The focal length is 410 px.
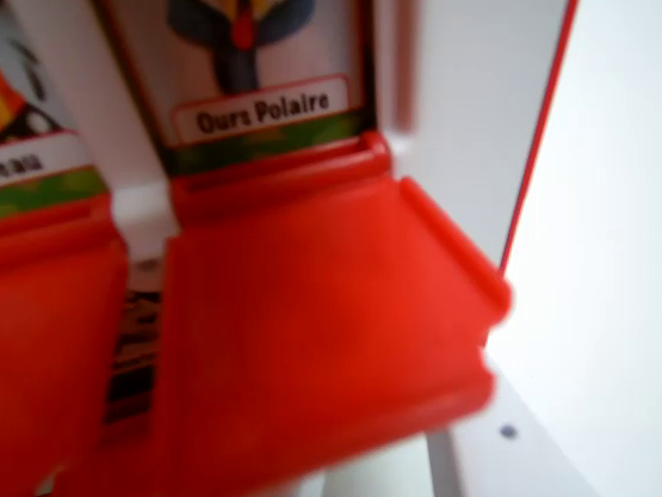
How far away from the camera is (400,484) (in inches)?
3.71

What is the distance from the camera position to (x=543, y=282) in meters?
0.103

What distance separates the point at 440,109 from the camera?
4.7 centimetres

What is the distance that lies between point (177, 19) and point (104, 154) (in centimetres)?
1.6

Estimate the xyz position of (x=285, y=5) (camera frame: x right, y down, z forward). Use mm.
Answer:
(-5, -26, 44)

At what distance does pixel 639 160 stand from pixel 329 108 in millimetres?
102

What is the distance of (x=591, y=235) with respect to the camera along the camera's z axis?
10.6cm

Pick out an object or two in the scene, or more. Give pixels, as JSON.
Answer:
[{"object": "broad red flap panel", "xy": [314, 347]}]

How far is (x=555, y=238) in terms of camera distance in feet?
0.344

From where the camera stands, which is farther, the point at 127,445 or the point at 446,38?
the point at 127,445

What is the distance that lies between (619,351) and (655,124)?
6.3 cm

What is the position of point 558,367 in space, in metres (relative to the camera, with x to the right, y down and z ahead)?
(0.056, 0.029, 0.101)

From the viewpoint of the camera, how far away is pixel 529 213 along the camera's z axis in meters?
0.105

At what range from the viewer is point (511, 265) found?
0.339ft

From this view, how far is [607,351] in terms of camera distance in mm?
102

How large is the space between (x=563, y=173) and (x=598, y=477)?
0.076 metres

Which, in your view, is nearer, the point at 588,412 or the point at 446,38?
the point at 446,38
